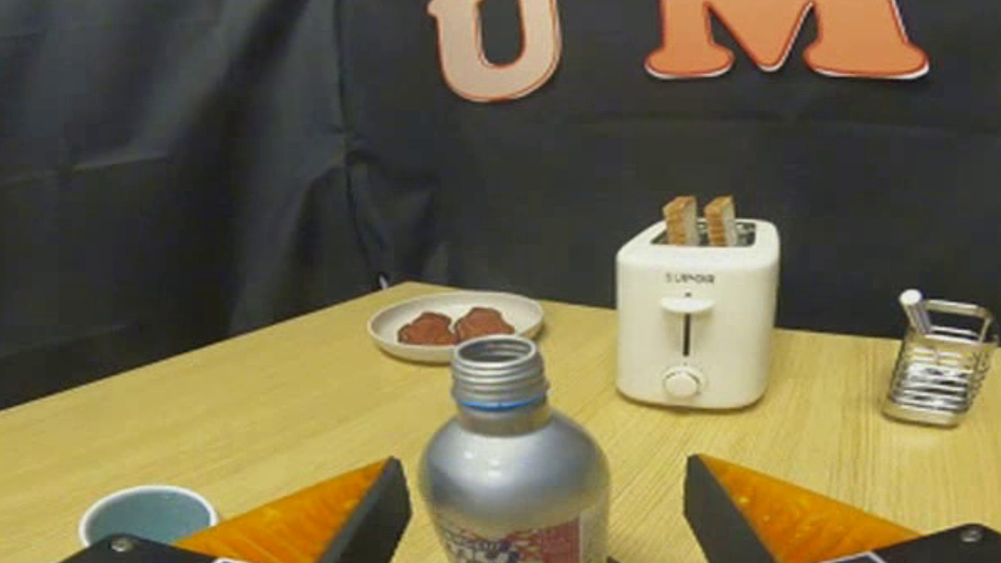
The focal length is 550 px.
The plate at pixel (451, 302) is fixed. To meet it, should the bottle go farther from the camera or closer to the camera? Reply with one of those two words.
Farther.
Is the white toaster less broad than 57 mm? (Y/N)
N.
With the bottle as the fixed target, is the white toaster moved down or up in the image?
Down.
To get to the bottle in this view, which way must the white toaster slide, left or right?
Left.
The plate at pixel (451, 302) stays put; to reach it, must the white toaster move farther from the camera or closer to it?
Farther.
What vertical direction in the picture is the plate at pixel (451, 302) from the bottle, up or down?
Up.
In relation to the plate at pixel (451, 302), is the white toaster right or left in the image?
Right.
